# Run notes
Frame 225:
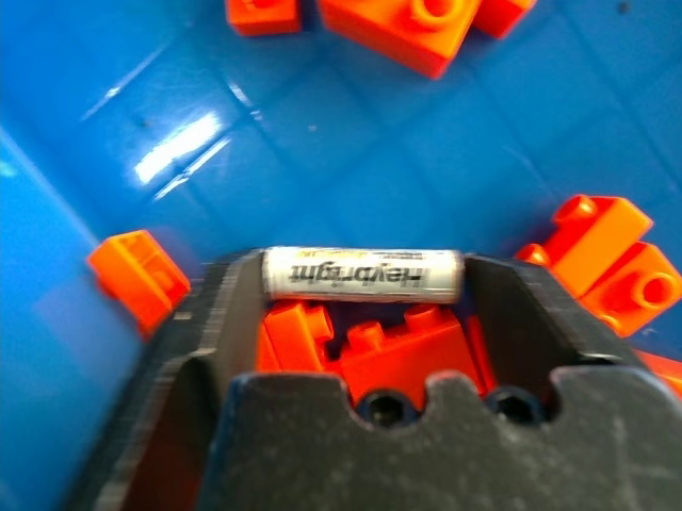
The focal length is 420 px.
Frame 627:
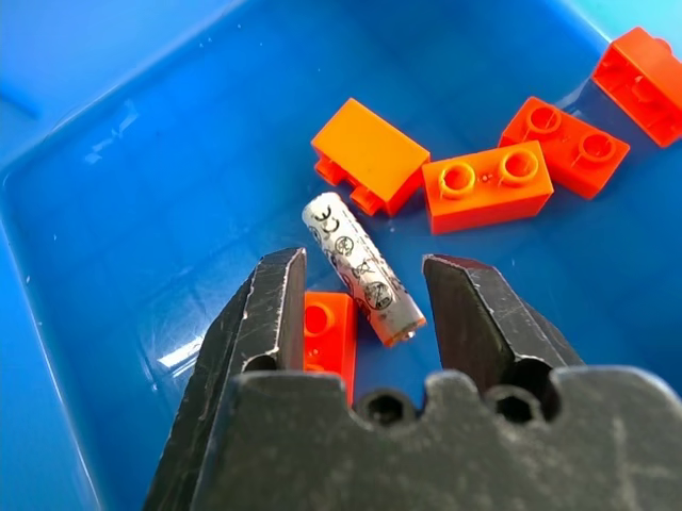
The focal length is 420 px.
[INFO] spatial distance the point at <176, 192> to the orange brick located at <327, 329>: 0.09 metres
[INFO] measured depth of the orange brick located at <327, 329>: 0.11 metres
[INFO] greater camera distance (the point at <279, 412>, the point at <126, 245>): The point at <126, 245>
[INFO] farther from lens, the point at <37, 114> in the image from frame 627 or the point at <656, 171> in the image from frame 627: The point at <37, 114> in the image from frame 627
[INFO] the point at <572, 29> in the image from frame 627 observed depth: 0.14 metres
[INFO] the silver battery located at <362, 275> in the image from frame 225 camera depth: 0.10 metres
